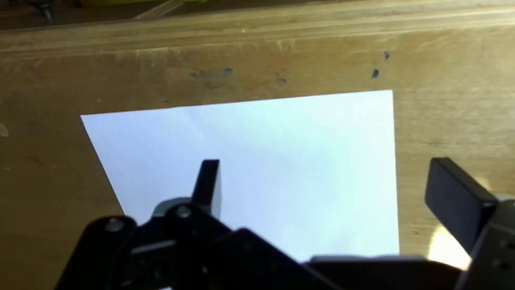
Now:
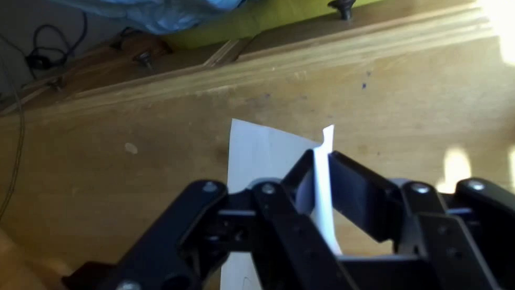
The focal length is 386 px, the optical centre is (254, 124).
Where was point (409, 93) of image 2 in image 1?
[437, 93]
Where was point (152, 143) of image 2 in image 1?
[34, 125]
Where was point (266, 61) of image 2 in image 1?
[235, 18]
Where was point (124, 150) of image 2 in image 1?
out of view
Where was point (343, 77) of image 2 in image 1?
[349, 57]
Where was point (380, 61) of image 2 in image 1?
[409, 39]
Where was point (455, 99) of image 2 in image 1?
[498, 109]
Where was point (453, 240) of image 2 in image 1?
on the gripper
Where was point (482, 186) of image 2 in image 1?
moved
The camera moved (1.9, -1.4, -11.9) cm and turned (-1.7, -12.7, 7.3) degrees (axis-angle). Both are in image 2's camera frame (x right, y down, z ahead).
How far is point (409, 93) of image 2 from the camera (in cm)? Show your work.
Same point in image 1: (437, 93)
Lens distortion: small
Corrected for the turn = (437, 93) rotated by (1.7, 12.7, -7.3) degrees = (550, 44)
Disparity in x = 550 - 409 = 141 px
Pixels from centre = 550 - 254 = 296 px
Depth = (focal length * move right - pixels from centre * move ahead) / disparity = (386 * 1.9 - 296 * (-11.9)) / 141 = (733.4 - (-3522.4)) / 141 = 4255.8 / 141 = 30.2 cm
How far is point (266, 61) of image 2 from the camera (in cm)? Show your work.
Same point in image 1: (235, 18)
Lens distortion: small
Corrected for the turn = (235, 18) rotated by (1.7, 12.7, -7.3) degrees = (307, 2)
Disparity in y = 2 - 61 = -59 px
Pixels from centre = 2 - 124 = -122 px
Depth = (focal length * move down - pixels from centre * move ahead) / disparity = (386 * (-1.4) - (-122) * (-11.9)) / (-59) = (-540.4 - 1451.8) / (-59) = -1992.2 / (-59) = 33.8 cm
